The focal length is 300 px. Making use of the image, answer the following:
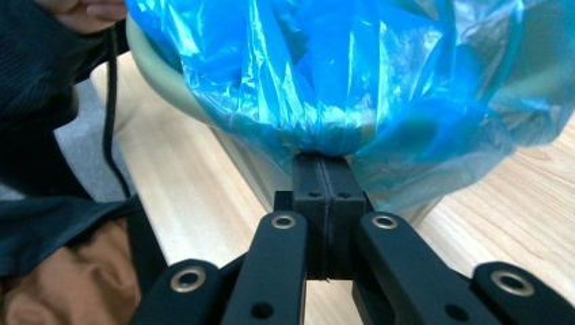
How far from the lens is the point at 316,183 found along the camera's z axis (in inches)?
3.37

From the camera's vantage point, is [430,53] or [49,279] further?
[49,279]

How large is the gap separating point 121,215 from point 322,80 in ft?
1.27

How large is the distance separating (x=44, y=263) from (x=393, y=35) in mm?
421

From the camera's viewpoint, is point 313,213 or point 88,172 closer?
point 313,213

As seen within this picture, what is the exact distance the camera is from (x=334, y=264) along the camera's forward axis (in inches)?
3.20

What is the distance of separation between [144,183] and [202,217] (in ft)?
0.29

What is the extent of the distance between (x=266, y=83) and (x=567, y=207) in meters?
0.30

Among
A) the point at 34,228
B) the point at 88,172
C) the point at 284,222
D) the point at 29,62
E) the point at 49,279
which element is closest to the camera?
the point at 284,222

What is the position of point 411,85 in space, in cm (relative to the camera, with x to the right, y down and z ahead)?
(3.9, -2.4, 9.1)

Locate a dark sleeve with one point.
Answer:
(48, 102)

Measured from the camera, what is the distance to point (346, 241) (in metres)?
0.08

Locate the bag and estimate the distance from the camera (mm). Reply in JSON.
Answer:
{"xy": [319, 144], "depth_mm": 96}

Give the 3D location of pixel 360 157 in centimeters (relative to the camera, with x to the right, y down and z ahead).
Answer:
(2.4, -0.1, 9.9)

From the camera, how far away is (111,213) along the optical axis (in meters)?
0.39

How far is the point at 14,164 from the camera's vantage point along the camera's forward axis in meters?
0.36

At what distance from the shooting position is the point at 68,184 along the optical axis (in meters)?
0.43

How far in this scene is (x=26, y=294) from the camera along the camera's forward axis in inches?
11.05

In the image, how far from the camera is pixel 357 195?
79 millimetres
